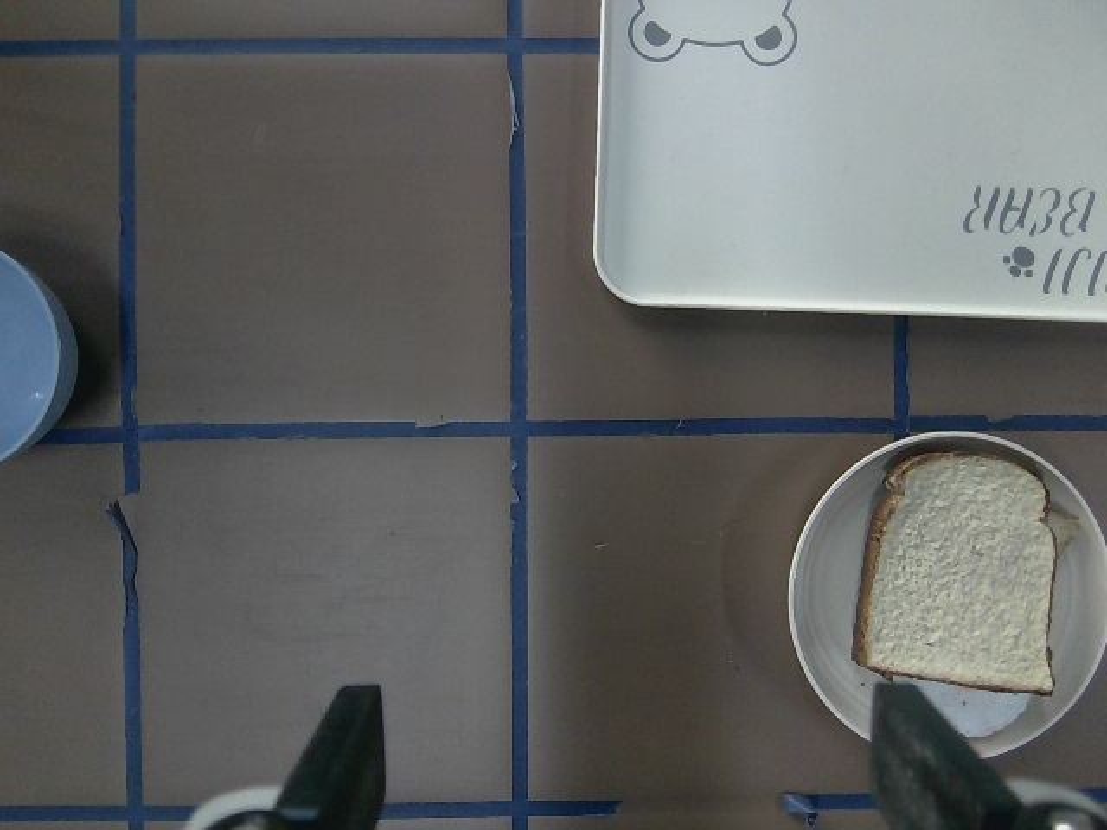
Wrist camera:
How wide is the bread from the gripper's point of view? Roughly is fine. 109 mm.
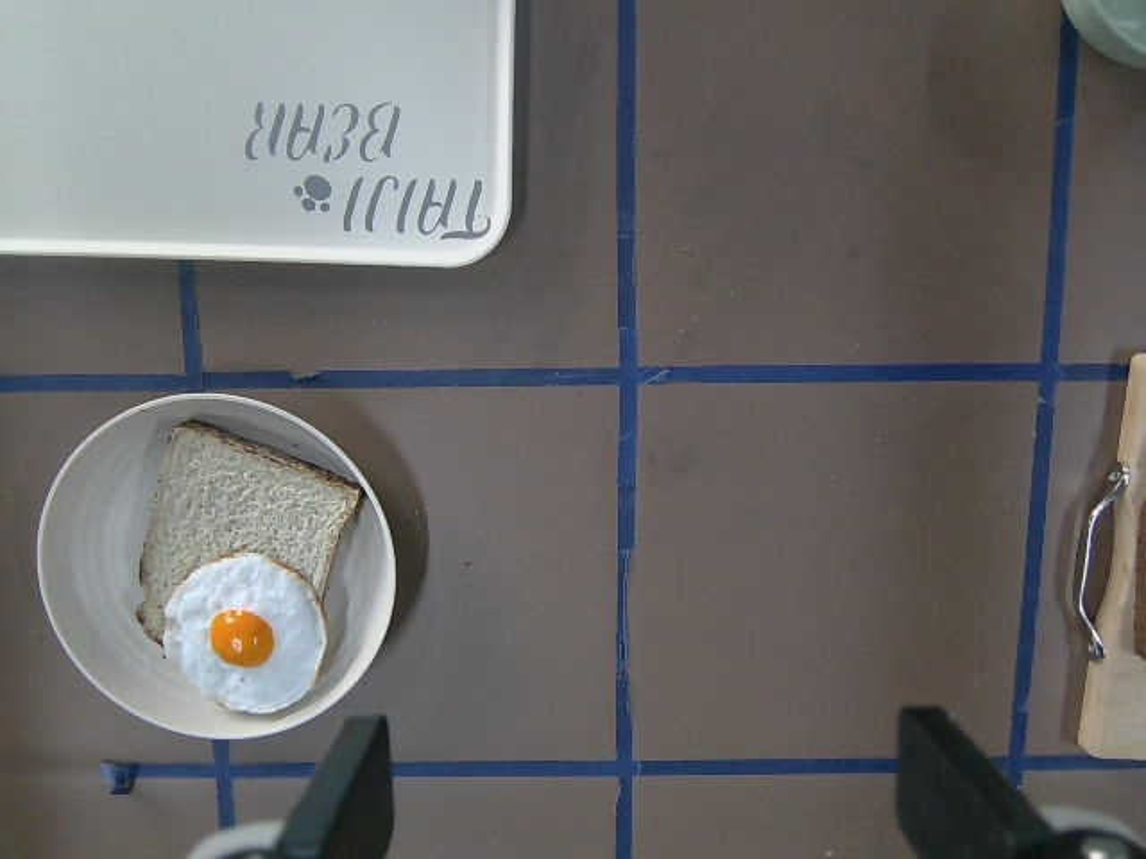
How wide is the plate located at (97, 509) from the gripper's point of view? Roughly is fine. 197 mm.
